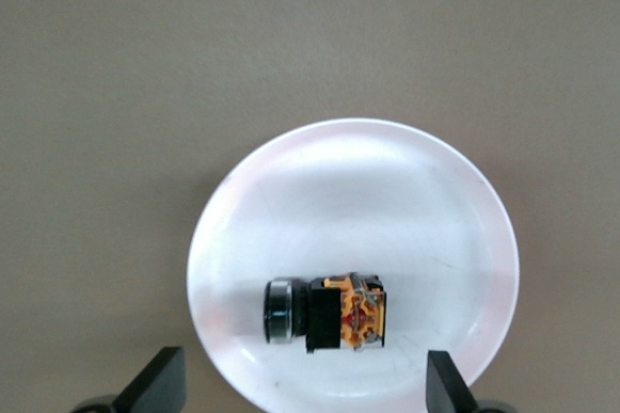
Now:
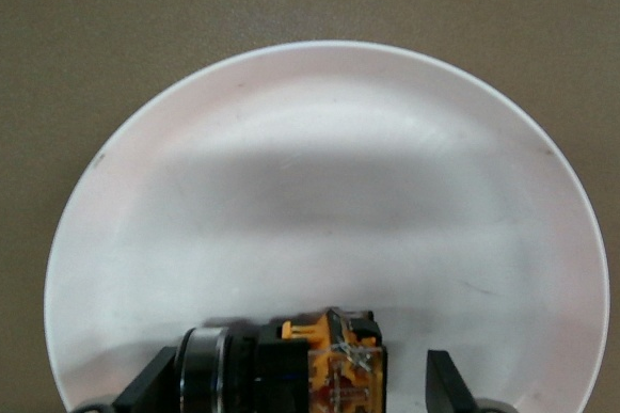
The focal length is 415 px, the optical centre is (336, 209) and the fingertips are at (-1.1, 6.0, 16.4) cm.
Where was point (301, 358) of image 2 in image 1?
[336, 298]
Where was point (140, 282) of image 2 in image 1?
[236, 253]
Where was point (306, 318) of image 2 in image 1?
[338, 277]
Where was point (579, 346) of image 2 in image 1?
[503, 300]
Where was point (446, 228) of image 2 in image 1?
[423, 225]
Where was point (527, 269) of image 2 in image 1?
[473, 252]
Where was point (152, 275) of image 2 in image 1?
[243, 249]
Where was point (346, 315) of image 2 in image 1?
[361, 277]
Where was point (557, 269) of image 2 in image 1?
[490, 253]
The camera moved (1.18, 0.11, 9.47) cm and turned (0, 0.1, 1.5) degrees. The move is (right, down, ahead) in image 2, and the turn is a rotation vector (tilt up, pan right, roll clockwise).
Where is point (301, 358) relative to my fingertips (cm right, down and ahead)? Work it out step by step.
Match in image 1: (336, 298)
Lens distortion: small
Without the rotation = (336, 298) rotated by (0, -0.1, -1.5) degrees = (338, 298)
Parallax in y = 298 - 358 = -60 px
Pixels from centre = 298 - 209 = 89 px
Depth = (focal length * move down - pixels from centre * move ahead) / parallax = (415 * 0.11 - 89 * 9.47) / (-60) = (45.65 - 842.83) / (-60) = -797.18 / (-60) = 13.3 cm
Right of the camera = (x - centre x) * depth / focal length = (301 - 336) * 13.3 / 415 = -1.1 cm
Down from the camera = (y - centre y) * depth / focal length = (358 - 209) * 13.3 / 415 = 4.8 cm
Offset = (right, down, depth) - fingertips = (-1.1, 4.8, 13.3) - (-1.1, 6.0, 16.4) = (0.0, -1.2, -3.1) cm
If I closed now, would that point be between the fingertips? maybe
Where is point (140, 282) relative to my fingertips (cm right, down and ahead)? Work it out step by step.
Match in image 1: (236, 253)
Lens distortion: small
Without the rotation = (236, 253) rotated by (0, -0.1, -1.5) degrees = (236, 256)
Parallax in x = 236 - 140 = 96 px
Pixels from centre = 236 - 336 = -100 px
Depth = (focal length * move right - pixels from centre * move ahead) / parallax = (415 * 1.18 - (-100) * 9.47) / 96 = (489.7 - (-947)) / 96 = 1436.7 / 96 = 15.0 cm
Right of the camera = (x - centre x) * depth / focal length = (140 - 336) * 15.0 / 415 = -7.1 cm
Down from the camera = (y - centre y) * depth / focal length = (282 - 209) * 15.0 / 415 = 2.6 cm
Offset = (right, down, depth) - fingertips = (-7.1, 2.6, 15.0) - (-1.1, 6.0, 16.4) = (-6.0, -3.4, -1.4) cm
If I closed now, would that point be between the fingertips? no
